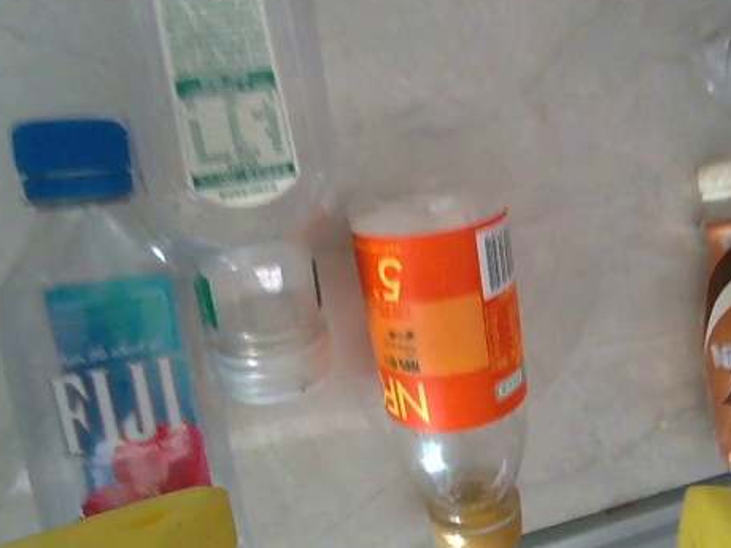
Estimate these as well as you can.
Gripper's trailing side when heading for the blue-capped bottle at x=96, y=312, camera view: right or left?
Right
Are both of these false from the camera's view: 'the blue-capped bottle at x=96, y=312 is right of the gripper' and 'the gripper is left of the blue-capped bottle at x=96, y=312'?
Yes
